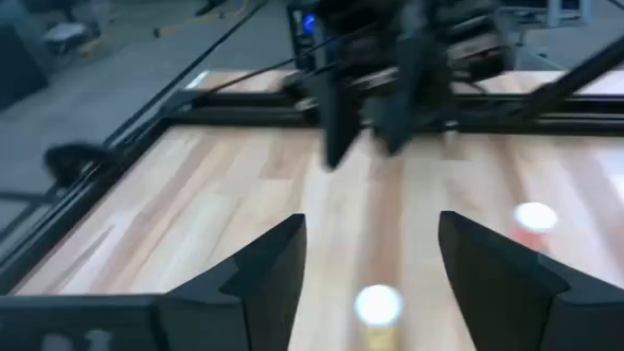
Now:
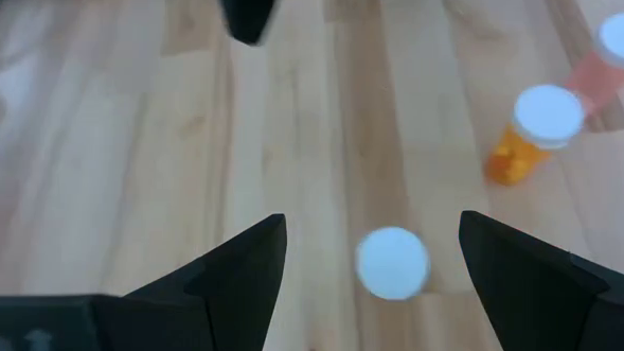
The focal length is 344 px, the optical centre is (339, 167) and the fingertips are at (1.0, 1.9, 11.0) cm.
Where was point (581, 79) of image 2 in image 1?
[517, 237]
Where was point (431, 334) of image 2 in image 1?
out of view
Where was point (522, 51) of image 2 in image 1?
[492, 219]
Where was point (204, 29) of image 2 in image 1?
[291, 168]
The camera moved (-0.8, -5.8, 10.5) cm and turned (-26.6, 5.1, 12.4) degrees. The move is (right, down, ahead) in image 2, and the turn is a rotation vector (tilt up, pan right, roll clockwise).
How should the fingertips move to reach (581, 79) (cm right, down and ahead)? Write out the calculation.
Same point in image 1: (517, 237)
Lens distortion: small
Corrected for the turn = (517, 237) rotated by (26.6, -5.1, -12.4) degrees = (479, 38)
Parallax in x = 479 - 581 = -102 px
Pixels from centre = 479 - 339 = 140 px
Depth = (focal length * move right - pixels from centre * move ahead) / parallax = (344 * (-0.8) - 140 * 10.5) / (-102) = (-275.2 - 1470) / (-102) = -1745.2 / (-102) = 17.1 cm
Right of the camera: about 12.2 cm
Down from the camera: about -4.5 cm
From the fingertips = (right, down, depth) - fingertips = (12.2, -4.5, 17.1) - (1.0, 1.9, 11.0) = (11.2, -6.4, 6.1) cm
Between the fingers? no
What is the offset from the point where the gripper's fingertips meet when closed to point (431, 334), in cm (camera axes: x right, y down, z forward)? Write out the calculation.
Same point in image 1: out of view, so can't triangulate
Depth: about 16.8 cm
Right of the camera = (x - centre x) * depth / focal length = (431 - 339) * 16.8 / 344 = 4.5 cm
Down from the camera = (y - centre y) * depth / focal length = (334 - 167) * 16.8 / 344 = 8.2 cm
From the fingertips = (right, down, depth) - fingertips = (4.5, 8.2, 16.8) - (1.0, 1.9, 11.0) = (3.5, 6.3, 5.8) cm
Between the fingers? no
